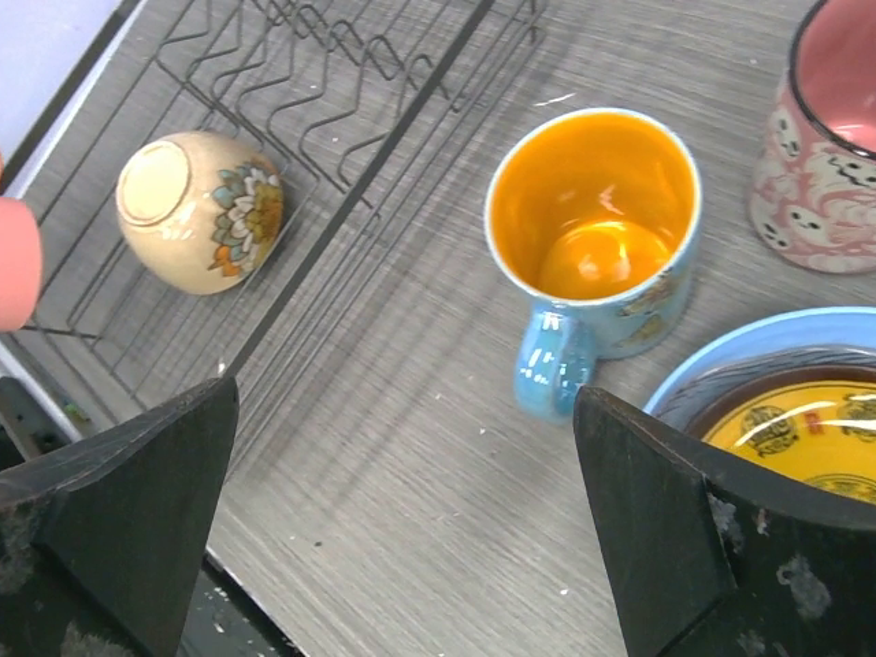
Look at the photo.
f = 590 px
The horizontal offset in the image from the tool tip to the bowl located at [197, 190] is 13.1 cm to the left.
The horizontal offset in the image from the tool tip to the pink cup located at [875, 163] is 15.7 cm to the right.
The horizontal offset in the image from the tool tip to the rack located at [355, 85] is 4.1 cm to the left.
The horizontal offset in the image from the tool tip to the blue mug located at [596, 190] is 9.6 cm to the right.
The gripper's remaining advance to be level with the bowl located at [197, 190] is 21.6 cm.
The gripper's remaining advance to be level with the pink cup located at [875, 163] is 8.6 cm.
